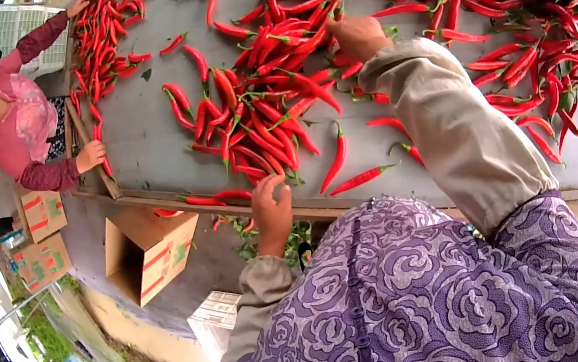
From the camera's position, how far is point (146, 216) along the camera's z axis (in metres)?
1.437

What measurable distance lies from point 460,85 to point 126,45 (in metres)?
0.964

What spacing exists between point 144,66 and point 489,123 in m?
0.868

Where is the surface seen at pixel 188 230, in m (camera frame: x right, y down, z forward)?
(-0.619, 0.305, 1.599)

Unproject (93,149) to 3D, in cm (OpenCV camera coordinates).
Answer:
(-70.4, -10.2, 80.5)

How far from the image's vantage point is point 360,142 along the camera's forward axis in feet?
1.825

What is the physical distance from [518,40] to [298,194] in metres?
0.621

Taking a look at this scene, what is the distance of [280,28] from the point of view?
1.729 feet

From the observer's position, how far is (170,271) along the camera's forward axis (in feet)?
5.249

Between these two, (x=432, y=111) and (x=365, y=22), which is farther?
(x=365, y=22)

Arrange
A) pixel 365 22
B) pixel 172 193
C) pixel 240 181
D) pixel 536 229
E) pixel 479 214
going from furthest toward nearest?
1. pixel 172 193
2. pixel 240 181
3. pixel 365 22
4. pixel 479 214
5. pixel 536 229

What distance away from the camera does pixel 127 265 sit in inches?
56.73

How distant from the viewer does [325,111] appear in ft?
1.854

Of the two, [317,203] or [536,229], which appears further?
[317,203]

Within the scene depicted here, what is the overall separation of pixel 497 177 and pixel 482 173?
17 millimetres

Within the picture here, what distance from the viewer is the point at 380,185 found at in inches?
22.05

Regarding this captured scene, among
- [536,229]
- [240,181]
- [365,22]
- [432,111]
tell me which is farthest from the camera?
[240,181]

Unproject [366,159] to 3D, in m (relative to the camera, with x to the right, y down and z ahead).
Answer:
(0.162, -0.045, 0.563)

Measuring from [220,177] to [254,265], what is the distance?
11.95 inches

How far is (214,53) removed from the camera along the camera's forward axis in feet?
2.046

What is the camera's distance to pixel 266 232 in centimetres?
49.4

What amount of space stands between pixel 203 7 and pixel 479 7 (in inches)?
26.53
